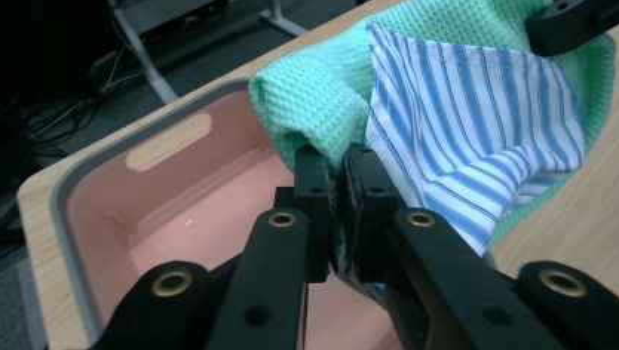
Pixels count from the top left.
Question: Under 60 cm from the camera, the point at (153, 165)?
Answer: Yes

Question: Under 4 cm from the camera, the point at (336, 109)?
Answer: No

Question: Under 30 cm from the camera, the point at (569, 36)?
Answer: Yes

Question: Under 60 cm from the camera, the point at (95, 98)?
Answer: No

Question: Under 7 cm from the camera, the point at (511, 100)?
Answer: No

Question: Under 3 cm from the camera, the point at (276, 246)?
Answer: No

